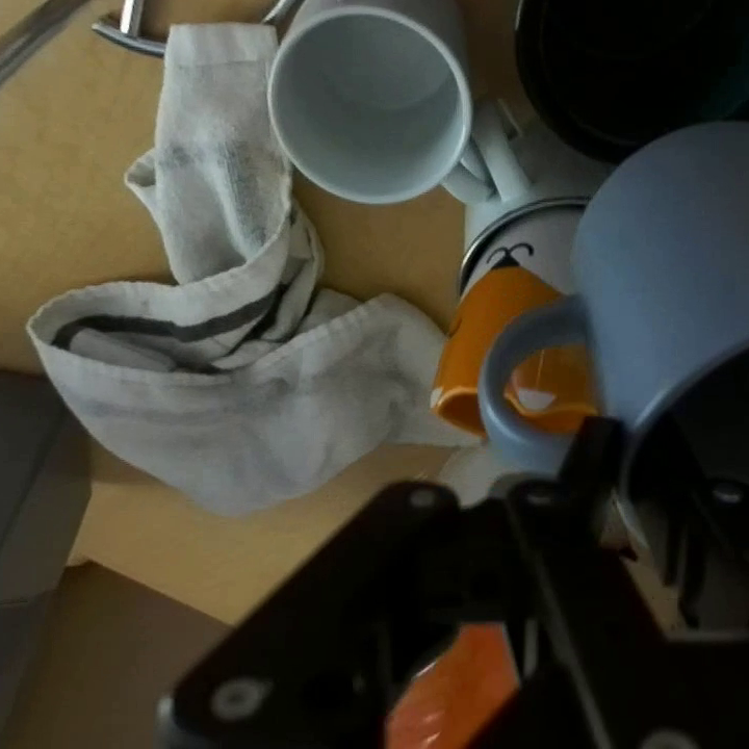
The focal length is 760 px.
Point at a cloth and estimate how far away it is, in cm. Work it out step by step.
Pixel: (273, 406)
Opposite edges: (45, 371), (311, 223)
Size in pixels = √((311 - 45)² + (371 - 223)²) = 304 px
True size ≈ 16.9 cm
Depth = focal length × true size / size in pixels = 760 × 16.9 / 304 = 42.2 cm
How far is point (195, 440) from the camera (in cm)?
43.6
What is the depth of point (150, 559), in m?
0.63
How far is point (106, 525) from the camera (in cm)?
59.9
